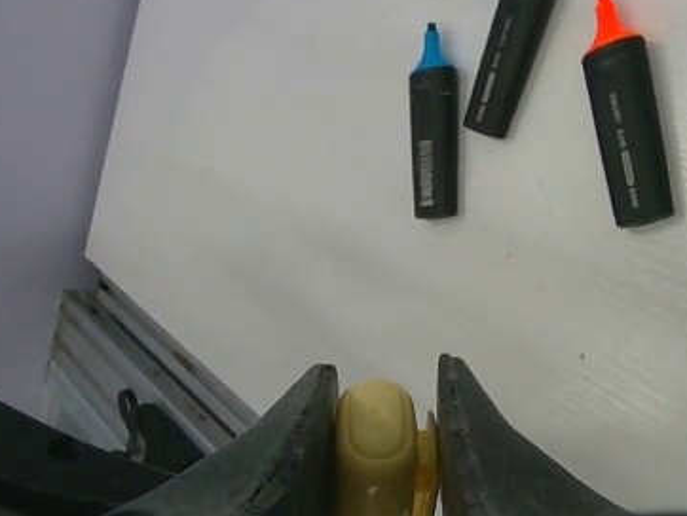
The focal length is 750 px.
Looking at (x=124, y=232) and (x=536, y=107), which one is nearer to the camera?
(x=536, y=107)

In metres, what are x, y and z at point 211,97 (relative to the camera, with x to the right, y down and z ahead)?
(-0.092, -0.113, 0.545)

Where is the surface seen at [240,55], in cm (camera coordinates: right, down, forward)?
(-6.9, -13.7, 52.1)

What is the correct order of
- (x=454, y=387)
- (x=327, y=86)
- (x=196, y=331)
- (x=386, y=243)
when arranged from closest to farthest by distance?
1. (x=454, y=387)
2. (x=386, y=243)
3. (x=327, y=86)
4. (x=196, y=331)

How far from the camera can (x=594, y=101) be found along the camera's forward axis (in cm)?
29.4

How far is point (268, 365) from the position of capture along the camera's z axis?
470 millimetres

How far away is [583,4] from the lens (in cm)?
32.0

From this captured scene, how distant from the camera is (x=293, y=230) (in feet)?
1.514

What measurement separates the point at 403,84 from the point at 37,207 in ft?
1.354

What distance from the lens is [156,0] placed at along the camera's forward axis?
2.051 ft

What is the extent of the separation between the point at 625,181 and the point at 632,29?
67 millimetres

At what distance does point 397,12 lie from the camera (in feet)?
1.338

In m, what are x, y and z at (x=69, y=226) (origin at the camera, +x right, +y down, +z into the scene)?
(-0.247, -0.028, 0.704)

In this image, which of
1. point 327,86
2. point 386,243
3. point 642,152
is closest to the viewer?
point 642,152

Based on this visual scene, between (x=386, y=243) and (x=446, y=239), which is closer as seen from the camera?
(x=446, y=239)

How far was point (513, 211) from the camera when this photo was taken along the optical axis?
0.338m

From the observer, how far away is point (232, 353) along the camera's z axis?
0.502 m

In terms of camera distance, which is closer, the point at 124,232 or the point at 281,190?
the point at 281,190

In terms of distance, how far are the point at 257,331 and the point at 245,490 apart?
40.0 centimetres

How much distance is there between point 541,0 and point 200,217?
11.86 inches

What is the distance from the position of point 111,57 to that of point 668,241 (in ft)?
1.763

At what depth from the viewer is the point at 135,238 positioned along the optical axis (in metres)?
0.619

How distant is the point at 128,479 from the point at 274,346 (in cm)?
28.9
